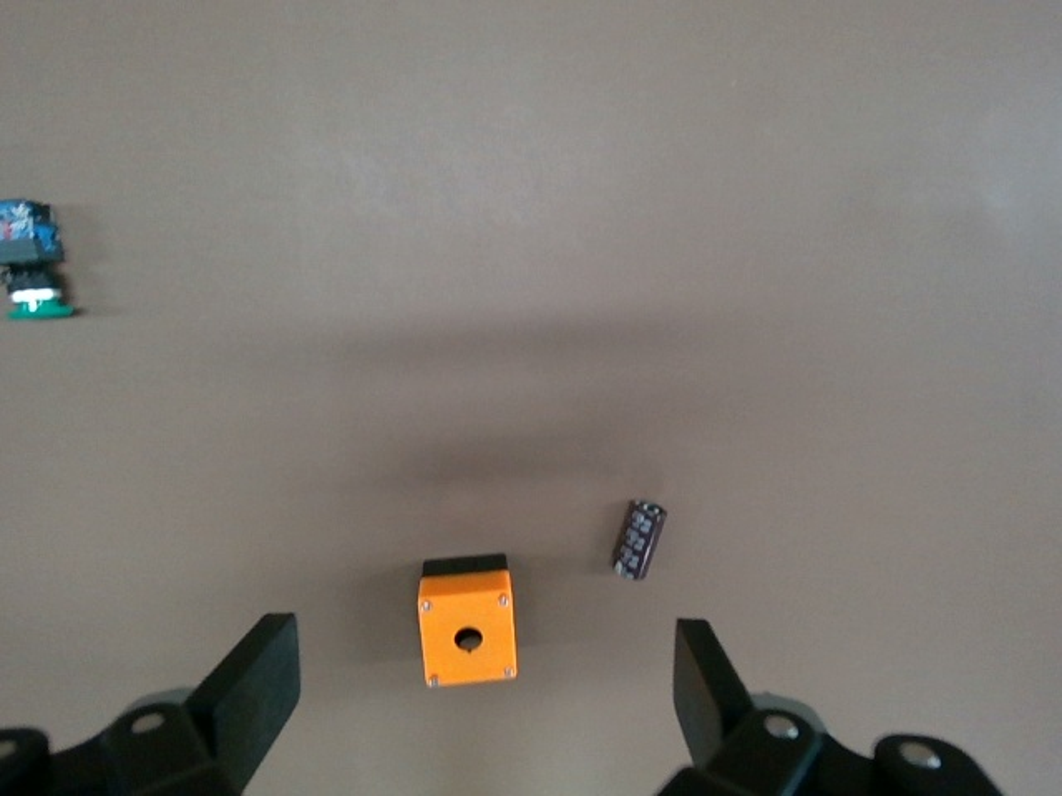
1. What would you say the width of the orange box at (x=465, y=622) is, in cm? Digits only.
7.5
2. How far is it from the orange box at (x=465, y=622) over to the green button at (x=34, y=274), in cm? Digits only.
39.2
